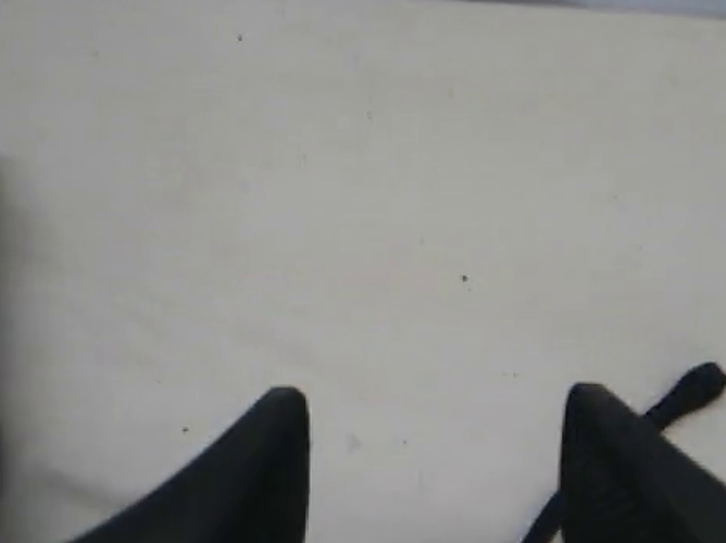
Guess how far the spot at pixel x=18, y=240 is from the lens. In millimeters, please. 304
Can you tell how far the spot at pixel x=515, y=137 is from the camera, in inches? 11.0
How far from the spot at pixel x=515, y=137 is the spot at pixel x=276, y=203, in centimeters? 9.1
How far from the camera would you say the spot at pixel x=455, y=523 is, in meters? 0.219
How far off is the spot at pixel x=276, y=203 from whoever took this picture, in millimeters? 287
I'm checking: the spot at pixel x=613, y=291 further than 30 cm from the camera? No.
